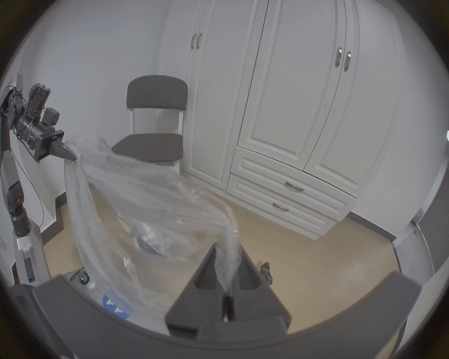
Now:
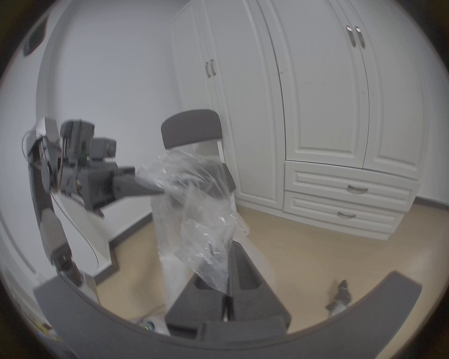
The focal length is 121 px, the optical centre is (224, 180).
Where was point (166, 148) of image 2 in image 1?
[128, 107]
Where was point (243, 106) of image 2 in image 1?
[212, 86]
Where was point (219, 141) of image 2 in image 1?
[181, 113]
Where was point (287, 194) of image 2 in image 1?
[232, 177]
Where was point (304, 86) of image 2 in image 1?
[273, 85]
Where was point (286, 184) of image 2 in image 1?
[233, 168]
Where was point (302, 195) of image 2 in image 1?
[245, 181]
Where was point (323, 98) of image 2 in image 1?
[286, 101]
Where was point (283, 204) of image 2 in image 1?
[226, 185]
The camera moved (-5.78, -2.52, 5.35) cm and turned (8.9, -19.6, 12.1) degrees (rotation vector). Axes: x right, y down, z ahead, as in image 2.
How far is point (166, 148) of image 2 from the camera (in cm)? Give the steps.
Match in image 1: (128, 107)
Lens distortion: too large to triangulate
Depth by eye ≈ 73.2 cm
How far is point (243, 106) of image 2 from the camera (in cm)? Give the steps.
Match in image 1: (212, 86)
Lens distortion: too large to triangulate
Depth by eye ≈ 61.9 cm
